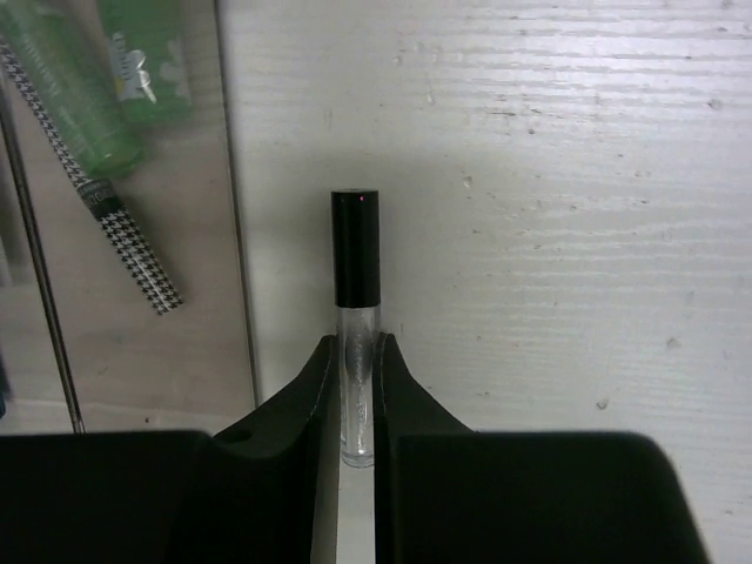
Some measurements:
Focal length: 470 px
Q1. Align with the black-and-white checked pencil: left or right?
A) right B) left
A1. B

Q2. Along the tool's pointing axis, how far past the tip is the black cap?
A2. 0.8 cm.

Q3. My fingers vs the black cap: how far apart, left to right?
A3. Left: 0.1 cm.

